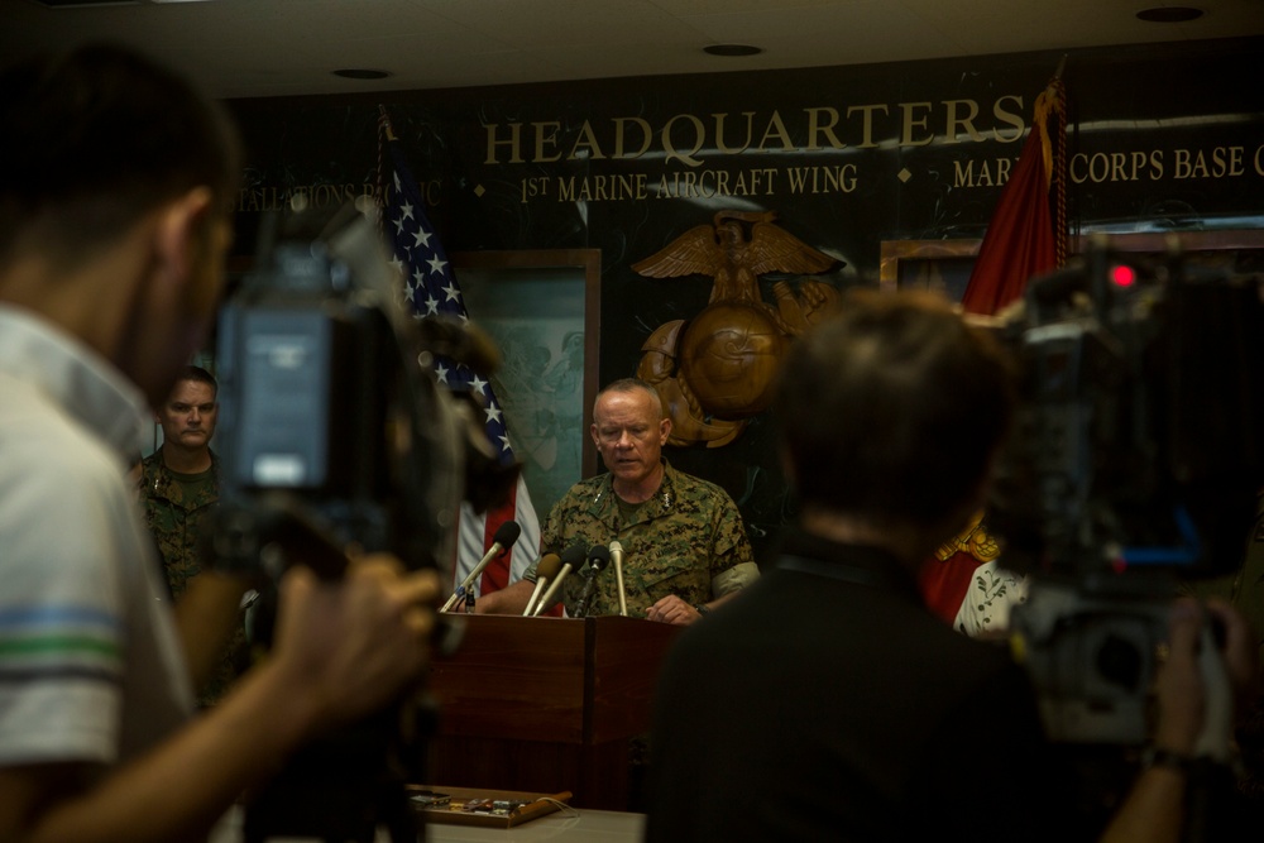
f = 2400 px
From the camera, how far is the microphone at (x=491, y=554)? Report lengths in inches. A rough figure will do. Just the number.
191
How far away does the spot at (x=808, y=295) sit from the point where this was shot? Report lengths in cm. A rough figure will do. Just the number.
623
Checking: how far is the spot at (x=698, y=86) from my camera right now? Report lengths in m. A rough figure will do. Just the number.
6.38
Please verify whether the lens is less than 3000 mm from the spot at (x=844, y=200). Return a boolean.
false
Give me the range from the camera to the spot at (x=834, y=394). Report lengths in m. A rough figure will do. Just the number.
3.02
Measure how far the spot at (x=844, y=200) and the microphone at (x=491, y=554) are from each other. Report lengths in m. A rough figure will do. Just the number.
1.81
